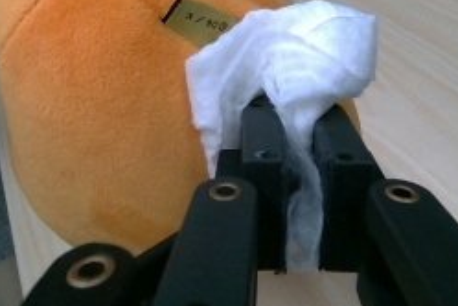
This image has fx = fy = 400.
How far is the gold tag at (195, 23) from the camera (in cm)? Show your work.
Real size ≈ 1.1 cm
Endpoints: (187, 38), (207, 6)
Size in pixels = √((207 - 187)² + (38 - 6)²) = 38 px
Depth = focal length × real size / size in pixels = 400 × 1.1 / 38 = 11.6 cm
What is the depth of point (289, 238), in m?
0.083
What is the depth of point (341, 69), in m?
0.089
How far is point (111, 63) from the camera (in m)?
0.119
